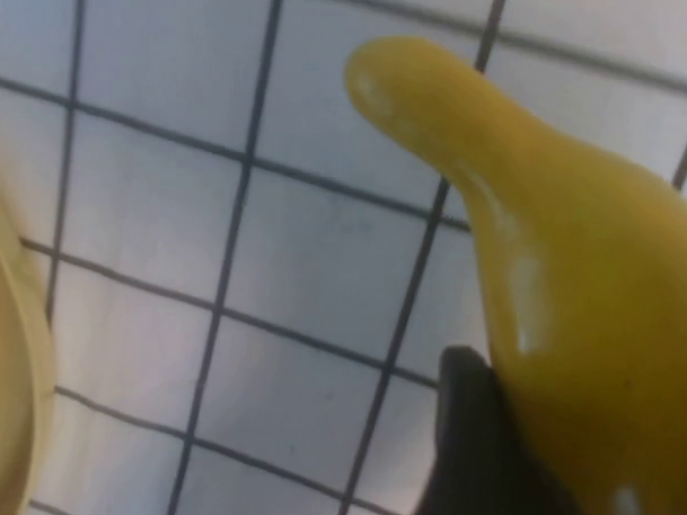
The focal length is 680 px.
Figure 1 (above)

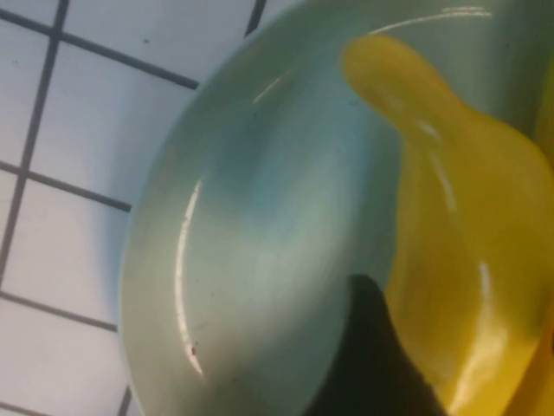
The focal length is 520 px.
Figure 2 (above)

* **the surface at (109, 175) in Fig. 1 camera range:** 7.8 inches
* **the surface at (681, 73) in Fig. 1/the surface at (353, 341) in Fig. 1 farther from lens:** The surface at (353, 341) in Fig. 1
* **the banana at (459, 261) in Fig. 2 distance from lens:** 5.2 inches
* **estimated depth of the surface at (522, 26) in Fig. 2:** 5.5 inches
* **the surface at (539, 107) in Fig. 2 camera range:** 5.7 inches
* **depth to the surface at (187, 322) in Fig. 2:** 6.4 inches
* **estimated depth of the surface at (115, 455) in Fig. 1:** 8.5 inches
